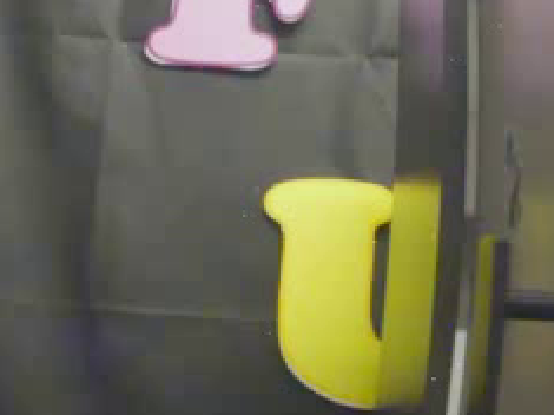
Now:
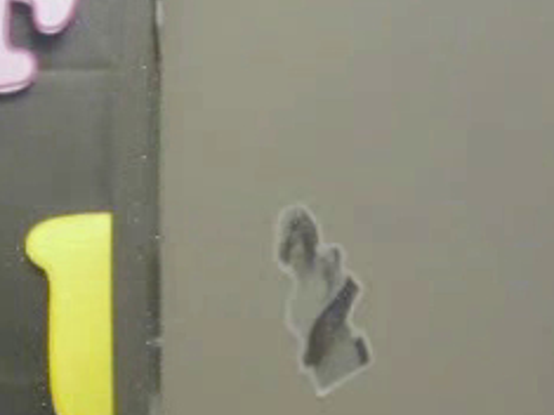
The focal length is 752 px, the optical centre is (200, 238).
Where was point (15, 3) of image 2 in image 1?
out of view
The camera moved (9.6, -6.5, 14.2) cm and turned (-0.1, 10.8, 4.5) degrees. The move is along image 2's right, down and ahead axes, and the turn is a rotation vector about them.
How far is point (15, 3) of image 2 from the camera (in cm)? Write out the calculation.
Match in image 1: out of view, so can't triangulate
Depth: about 91.7 cm
